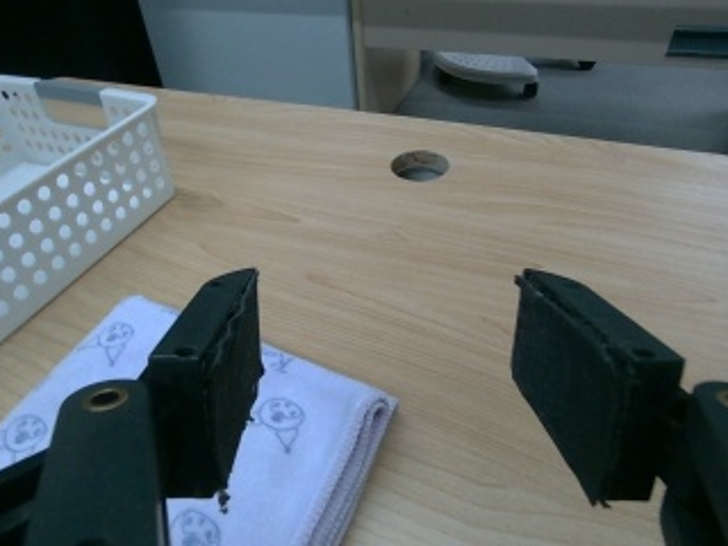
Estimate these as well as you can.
| deeper object, point (255,508) vs point (30,240) | point (30,240) |
| point (189,221) z-depth | 38.4 centimeters |
| distance between point (117,276) and point (30,240) | 5.9 centimeters |
| point (708,62) depth | 115.4 centimeters |
| point (672,412) distance from viewpoint | 6.9 centimeters |
